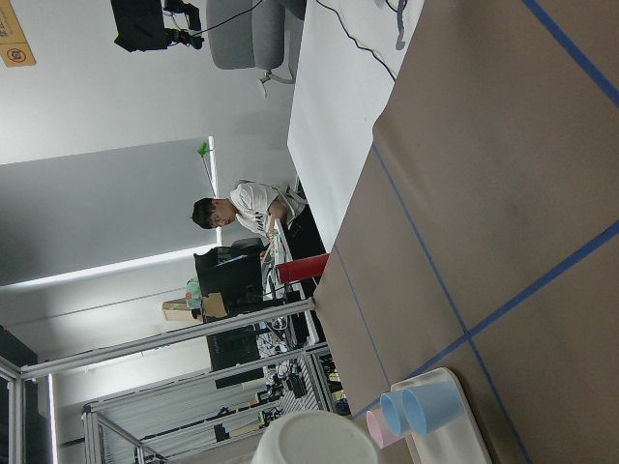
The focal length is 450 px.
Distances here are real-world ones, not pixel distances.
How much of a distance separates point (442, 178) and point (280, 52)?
2.213m

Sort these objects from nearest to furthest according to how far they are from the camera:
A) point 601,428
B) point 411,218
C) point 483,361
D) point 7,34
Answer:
point 601,428, point 483,361, point 411,218, point 7,34

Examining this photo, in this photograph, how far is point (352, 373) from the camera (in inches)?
50.35

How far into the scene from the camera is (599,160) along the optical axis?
1.375ft

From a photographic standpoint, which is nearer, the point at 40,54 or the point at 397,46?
the point at 397,46

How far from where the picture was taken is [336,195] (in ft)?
4.667

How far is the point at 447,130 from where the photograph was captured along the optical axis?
63.5cm

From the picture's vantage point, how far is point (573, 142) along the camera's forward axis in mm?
442

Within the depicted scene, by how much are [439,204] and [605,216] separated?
28.0cm

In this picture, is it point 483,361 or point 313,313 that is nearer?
point 483,361

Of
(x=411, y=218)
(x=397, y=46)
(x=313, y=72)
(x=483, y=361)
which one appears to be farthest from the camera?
(x=313, y=72)

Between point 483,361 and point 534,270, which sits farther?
point 483,361

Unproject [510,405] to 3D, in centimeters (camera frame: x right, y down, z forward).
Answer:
(27.7, 24.3, 61.9)

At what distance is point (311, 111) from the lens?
148.3cm

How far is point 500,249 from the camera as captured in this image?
0.577 metres

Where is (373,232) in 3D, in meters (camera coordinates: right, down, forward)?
(0.134, 0.004, 0.947)

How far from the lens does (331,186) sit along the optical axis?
4.739ft

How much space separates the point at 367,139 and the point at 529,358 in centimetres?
69.8

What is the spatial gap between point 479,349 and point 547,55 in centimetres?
41.4

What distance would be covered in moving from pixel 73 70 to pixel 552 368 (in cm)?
289.5

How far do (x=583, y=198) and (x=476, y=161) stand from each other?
16.5 cm

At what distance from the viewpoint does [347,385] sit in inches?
52.87

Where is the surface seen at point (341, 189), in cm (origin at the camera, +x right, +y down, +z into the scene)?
(9.5, -12.3, 135.6)
